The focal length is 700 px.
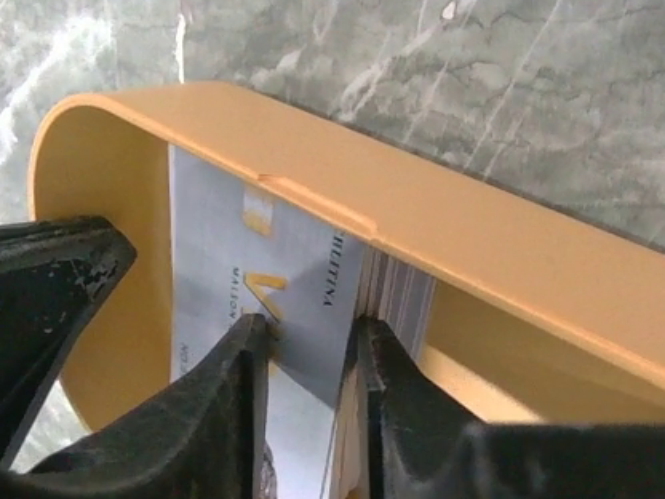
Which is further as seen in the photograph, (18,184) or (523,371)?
(18,184)

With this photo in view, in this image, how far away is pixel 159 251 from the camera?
0.671 ft

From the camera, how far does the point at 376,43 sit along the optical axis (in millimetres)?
148

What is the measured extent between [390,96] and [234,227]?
44 mm

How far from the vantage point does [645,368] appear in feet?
0.27

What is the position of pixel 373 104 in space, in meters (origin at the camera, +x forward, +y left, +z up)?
(0.153, -0.009, 0.032)

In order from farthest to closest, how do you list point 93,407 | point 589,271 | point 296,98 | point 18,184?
point 18,184, point 93,407, point 296,98, point 589,271

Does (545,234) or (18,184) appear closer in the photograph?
(545,234)

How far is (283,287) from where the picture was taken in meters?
0.14

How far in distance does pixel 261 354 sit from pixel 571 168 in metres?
0.07

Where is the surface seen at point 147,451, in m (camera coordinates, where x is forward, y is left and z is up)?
(0.077, 0.020, -0.022)

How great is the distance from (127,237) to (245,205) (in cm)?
5.9

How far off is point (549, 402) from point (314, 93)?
86mm

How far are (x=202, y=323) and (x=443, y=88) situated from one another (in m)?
0.08

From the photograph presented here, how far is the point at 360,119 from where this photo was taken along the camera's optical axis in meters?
0.16

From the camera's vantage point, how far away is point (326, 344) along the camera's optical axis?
5.53 inches

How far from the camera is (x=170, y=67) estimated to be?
0.20 metres

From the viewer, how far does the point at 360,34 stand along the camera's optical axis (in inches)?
5.89

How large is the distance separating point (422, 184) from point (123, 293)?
0.370 feet

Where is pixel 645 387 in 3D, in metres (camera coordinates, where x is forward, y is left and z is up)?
(0.125, -0.057, -0.025)

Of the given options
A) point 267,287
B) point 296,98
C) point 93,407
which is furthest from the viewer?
point 93,407

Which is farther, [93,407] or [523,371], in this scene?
[93,407]

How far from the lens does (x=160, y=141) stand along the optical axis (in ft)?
0.61
